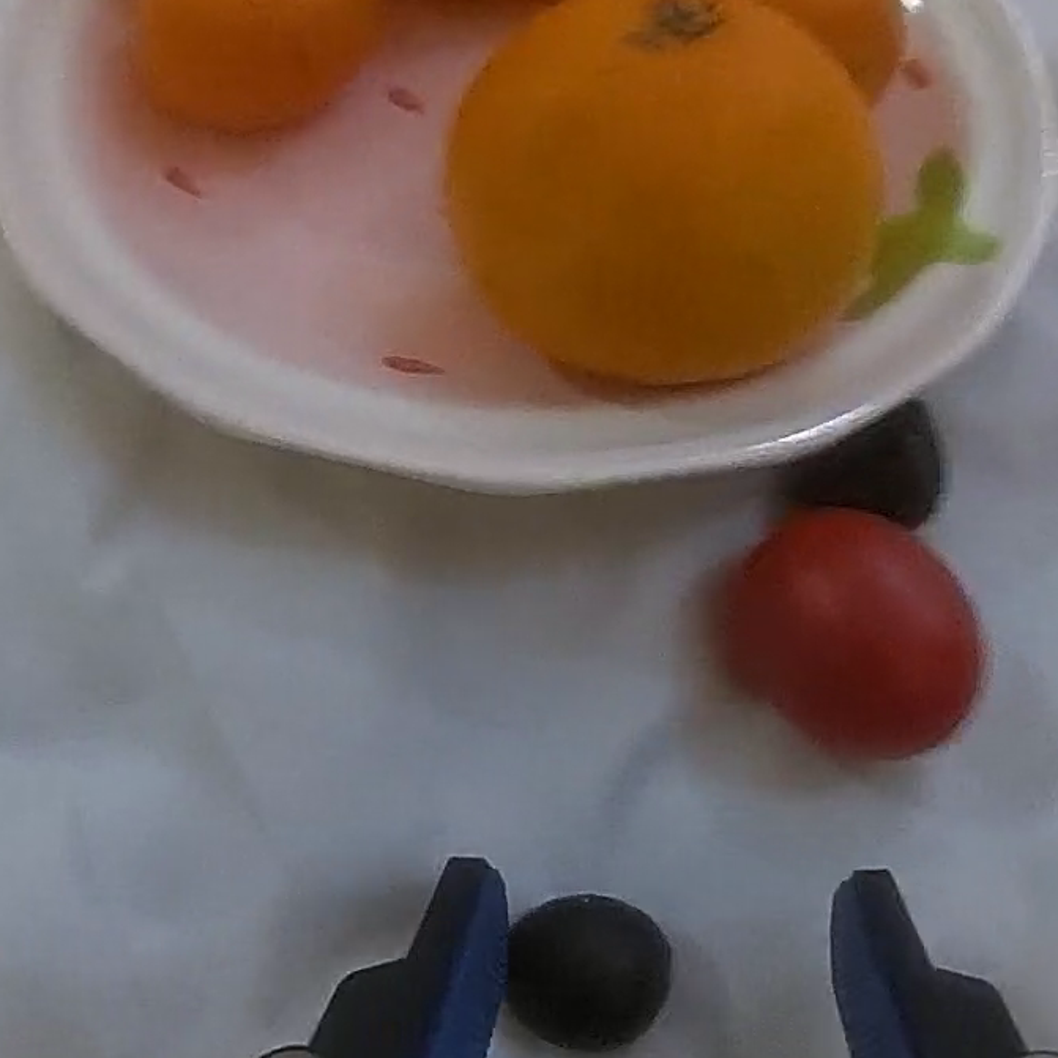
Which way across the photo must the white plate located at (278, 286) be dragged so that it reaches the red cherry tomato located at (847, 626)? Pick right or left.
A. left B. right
B
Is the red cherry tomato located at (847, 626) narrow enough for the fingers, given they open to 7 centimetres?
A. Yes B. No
A
